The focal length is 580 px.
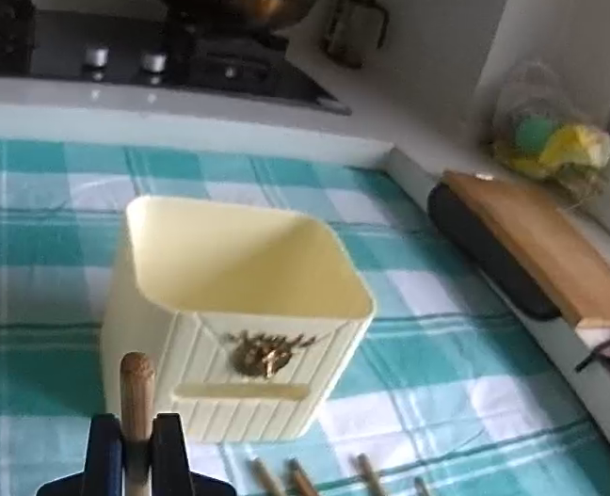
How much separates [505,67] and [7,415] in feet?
3.37

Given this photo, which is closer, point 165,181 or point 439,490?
point 439,490

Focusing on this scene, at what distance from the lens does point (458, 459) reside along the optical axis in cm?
47.9

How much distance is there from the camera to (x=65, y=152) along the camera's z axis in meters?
0.66

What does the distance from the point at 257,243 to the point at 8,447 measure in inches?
9.45

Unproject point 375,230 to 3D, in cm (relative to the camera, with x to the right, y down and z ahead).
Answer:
(9.4, -2.4, 76.9)

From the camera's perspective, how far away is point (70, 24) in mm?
957

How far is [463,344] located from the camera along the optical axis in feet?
2.04

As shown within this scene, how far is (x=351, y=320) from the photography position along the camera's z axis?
0.37 metres

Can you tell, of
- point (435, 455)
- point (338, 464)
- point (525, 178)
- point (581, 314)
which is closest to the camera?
point (338, 464)

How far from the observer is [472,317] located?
681mm

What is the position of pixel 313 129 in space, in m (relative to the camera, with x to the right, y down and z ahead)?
(0.018, -0.173, 0.852)

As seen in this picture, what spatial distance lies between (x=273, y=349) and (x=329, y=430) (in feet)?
0.45

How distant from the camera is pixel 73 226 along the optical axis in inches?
21.80

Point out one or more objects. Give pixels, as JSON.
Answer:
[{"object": "chopstick", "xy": [135, 413]}, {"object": "cream ribbed holder", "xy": [233, 309]}]

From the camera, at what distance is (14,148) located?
2.058 feet

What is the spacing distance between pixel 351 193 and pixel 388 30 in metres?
0.60

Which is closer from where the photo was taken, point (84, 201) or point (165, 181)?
point (84, 201)
